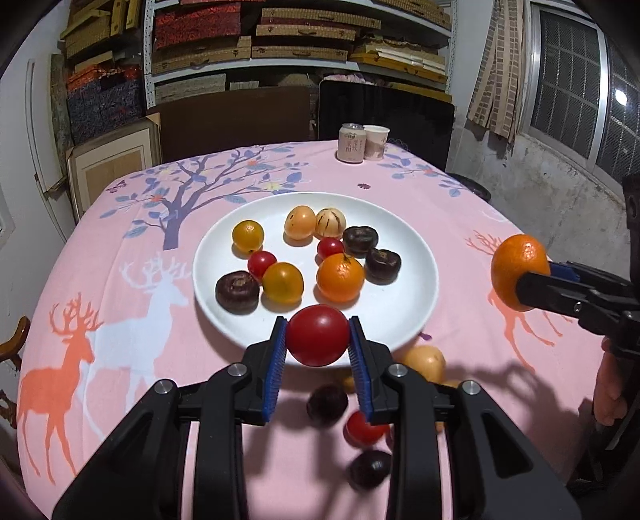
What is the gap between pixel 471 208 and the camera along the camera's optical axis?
0.42 metres

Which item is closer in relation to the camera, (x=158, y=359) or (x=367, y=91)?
(x=158, y=359)

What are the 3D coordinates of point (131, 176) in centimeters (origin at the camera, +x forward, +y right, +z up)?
(48.1, -48.7, 23.0)

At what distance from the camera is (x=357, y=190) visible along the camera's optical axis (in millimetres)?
442

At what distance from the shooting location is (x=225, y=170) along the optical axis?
1.601 ft

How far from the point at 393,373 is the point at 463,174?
74.27 inches

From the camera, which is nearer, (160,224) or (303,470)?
(303,470)

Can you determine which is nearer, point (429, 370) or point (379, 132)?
point (429, 370)

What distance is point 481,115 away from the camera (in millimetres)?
1088

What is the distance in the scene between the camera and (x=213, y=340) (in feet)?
0.67

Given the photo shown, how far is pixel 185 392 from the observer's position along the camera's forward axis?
2.66 inches

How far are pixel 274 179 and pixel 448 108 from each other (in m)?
1.56

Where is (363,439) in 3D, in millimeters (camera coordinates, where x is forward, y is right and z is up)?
(137, 33, -122)

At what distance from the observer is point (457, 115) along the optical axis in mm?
1341

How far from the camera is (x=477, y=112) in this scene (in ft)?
3.67

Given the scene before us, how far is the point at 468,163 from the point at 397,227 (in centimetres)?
162.3

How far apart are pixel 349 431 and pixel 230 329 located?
11.6 centimetres
